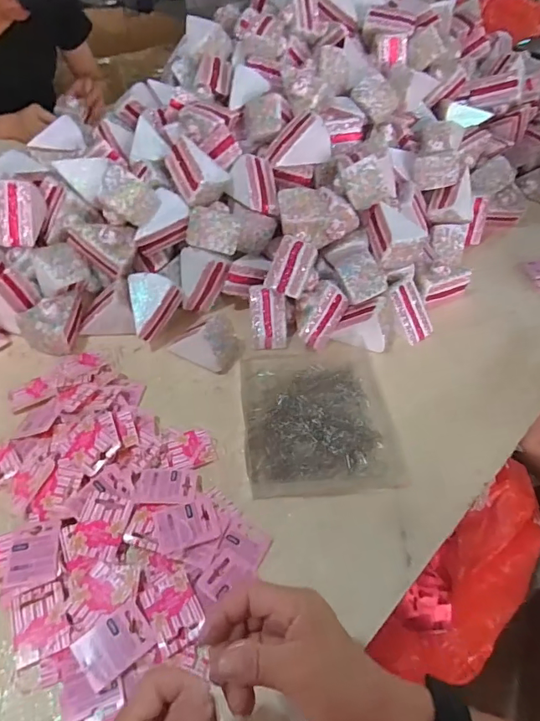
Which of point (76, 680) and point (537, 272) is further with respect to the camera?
point (537, 272)

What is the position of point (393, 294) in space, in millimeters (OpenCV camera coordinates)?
(180, -96, 691)

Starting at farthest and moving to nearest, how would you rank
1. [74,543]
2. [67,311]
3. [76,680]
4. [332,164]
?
1. [332,164]
2. [67,311]
3. [74,543]
4. [76,680]

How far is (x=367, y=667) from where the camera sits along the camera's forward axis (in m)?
0.30

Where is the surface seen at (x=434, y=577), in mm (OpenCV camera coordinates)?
(236, 310, 673)

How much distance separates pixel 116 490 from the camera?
50.5 cm

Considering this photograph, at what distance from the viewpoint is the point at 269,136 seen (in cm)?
75.0

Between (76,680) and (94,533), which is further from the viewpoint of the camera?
(94,533)

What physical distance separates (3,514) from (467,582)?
53.2cm

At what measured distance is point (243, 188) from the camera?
0.70m

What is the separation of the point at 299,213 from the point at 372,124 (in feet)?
1.02

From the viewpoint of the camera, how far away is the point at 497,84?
3.157ft

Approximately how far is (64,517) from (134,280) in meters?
0.32

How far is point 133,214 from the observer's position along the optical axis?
2.160 feet

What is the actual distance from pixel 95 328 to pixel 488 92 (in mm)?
902

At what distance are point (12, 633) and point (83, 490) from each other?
13.5cm

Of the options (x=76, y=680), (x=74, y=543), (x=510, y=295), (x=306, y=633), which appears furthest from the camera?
(x=510, y=295)

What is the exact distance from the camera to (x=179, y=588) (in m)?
0.46

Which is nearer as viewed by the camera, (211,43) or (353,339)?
(353,339)

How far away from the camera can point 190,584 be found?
0.46 m

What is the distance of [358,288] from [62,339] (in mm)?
409

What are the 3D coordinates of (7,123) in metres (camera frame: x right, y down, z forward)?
(-0.601, -0.544, 1.122)

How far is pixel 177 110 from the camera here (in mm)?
763
